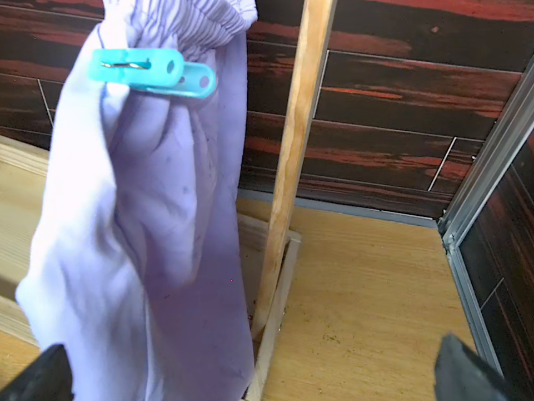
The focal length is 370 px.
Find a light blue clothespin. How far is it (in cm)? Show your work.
Location: (151, 74)
Edge pixels: (90, 64), (216, 77)
Size in the image = √((216 − 90)² + (77 − 64)²) = 127 px
Real size ≈ 5.2 cm
Distance = focal length × real size ÷ size in the image = 370 × 5.2 ÷ 127 = 15.1 cm
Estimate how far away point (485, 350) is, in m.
0.51
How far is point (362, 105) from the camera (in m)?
0.56
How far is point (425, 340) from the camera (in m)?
0.50
